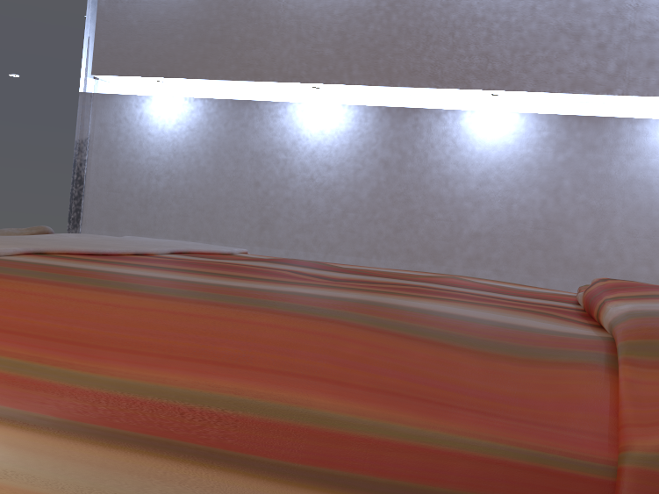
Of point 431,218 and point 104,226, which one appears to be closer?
point 431,218

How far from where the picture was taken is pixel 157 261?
1.92m

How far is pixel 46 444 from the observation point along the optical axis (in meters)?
1.17

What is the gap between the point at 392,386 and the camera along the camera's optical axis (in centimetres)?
108

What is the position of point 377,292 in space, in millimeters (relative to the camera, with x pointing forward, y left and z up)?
(1537, -95, -90)

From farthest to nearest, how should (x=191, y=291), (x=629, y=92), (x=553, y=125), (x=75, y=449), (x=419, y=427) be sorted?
(x=553, y=125) → (x=629, y=92) → (x=191, y=291) → (x=75, y=449) → (x=419, y=427)

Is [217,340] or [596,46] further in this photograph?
[596,46]

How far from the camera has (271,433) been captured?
42.4 inches

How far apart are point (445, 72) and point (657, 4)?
102cm

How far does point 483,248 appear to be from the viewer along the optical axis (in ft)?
13.3

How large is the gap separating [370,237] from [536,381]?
10.4 ft

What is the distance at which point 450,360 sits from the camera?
1116mm

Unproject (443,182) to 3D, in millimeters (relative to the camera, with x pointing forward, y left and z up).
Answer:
(4118, -604, 339)

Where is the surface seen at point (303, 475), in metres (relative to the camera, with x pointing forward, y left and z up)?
(1.06, 0.04, -0.31)

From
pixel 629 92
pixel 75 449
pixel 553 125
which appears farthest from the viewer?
pixel 553 125

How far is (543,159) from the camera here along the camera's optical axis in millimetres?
3973

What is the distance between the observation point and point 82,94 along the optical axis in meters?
4.74

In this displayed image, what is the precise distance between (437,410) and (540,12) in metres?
3.17

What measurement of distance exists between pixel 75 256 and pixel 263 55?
2.56 metres

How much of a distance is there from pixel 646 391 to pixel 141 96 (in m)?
4.10

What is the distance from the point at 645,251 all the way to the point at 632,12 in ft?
3.76

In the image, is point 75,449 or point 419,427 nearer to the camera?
point 419,427

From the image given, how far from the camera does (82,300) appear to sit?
1.28 m
